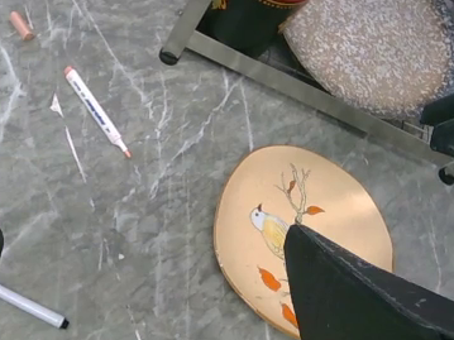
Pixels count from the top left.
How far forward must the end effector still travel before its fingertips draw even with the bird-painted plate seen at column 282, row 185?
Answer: 24.4 centimetres
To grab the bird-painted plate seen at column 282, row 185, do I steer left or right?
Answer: right
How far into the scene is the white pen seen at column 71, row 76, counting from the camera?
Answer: 49.8 centimetres
